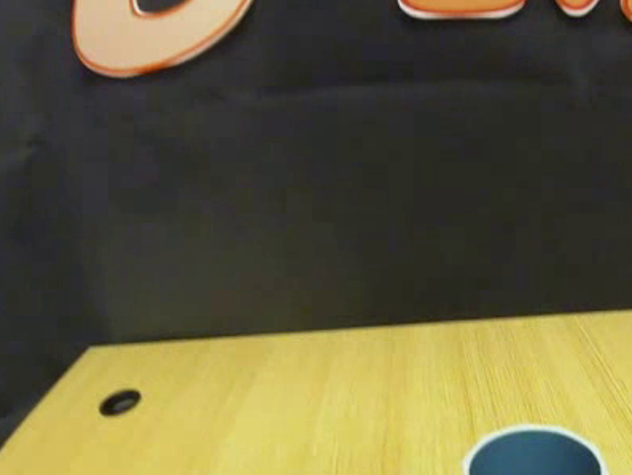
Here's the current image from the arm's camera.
depth from camera for the surface at (193,233)
Give it in inches. Number only.

26.4

Okay, the surface at (351,241) versus the surface at (101,321): which one's closer to the camera?

surface at (351,241)

Which lies at the greater depth: the surface at (553,136) or the surface at (274,297)?

surface at (274,297)

distance from camera to the surface at (263,72), in inches? Number only.

22.9

